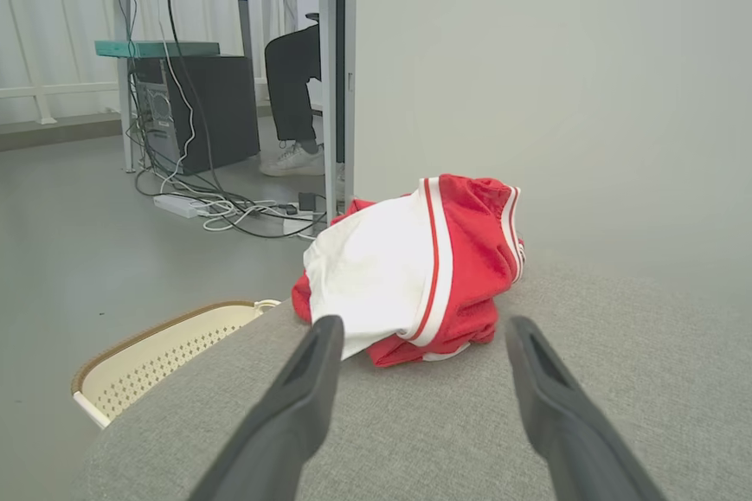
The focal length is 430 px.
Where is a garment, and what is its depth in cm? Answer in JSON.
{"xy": [412, 270], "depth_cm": 29.7}
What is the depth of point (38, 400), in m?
0.775
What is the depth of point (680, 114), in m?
0.659
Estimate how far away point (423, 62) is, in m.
0.827
